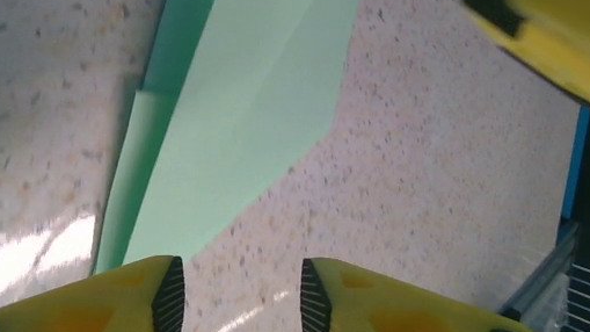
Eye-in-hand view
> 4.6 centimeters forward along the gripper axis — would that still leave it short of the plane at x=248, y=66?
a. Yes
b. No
a
